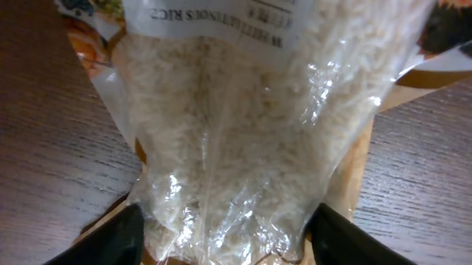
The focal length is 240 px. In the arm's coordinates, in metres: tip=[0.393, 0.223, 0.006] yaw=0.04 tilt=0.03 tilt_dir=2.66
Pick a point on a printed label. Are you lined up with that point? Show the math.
Printed label: at (258, 24)
Going straight down, the gripper lands at: (234, 217)
Error right in the picture: about 0.006 m
Error up in the picture: about 0.070 m
Picture right, in the arm's axes = (cos(yaw), sin(yaw)) = (cos(0.04), sin(0.04)) = (0.999, 0.040)
Picture up, in the arm's axes = (-sin(yaw), cos(yaw)) = (-0.040, 0.999)
Move = error right * picture right + error up * picture up = 0.006 * (0.999, 0.040) + 0.070 * (-0.040, 0.999) = (0.003, 0.070) m
Target = tip + move = (0.393, 0.223) + (0.003, 0.070) = (0.396, 0.293) m
Distance to move = sqrt(0.003^2 + 0.070^2) = 0.070 m
Lined up (within 0.02 m)? 0.070 >= 0.02, so no
